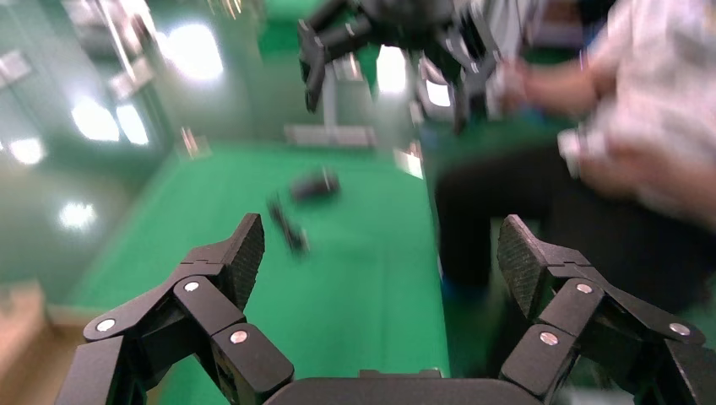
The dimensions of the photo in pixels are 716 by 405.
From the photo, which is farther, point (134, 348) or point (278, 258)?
point (278, 258)

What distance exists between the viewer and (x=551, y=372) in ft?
0.24

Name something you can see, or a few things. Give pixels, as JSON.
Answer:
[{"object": "person", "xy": [625, 127]}]

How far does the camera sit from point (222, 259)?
12.1cm

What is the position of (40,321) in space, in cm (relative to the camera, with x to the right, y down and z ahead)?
(-40.9, 14.8, 46.7)

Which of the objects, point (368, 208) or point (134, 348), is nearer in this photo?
point (134, 348)

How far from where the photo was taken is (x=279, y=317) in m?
0.51

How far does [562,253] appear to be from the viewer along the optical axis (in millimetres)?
126

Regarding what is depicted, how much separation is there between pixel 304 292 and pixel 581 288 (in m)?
0.47

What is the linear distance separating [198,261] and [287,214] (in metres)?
0.52

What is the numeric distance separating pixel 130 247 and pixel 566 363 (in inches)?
25.20

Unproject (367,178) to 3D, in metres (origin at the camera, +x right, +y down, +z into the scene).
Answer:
(0.017, -0.055, 0.707)

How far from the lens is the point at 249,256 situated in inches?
5.53

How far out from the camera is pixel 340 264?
0.57 m

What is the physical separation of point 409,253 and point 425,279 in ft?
0.17

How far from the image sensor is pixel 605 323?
0.10 metres

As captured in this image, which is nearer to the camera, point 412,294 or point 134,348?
point 134,348

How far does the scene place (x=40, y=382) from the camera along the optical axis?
0.45 m
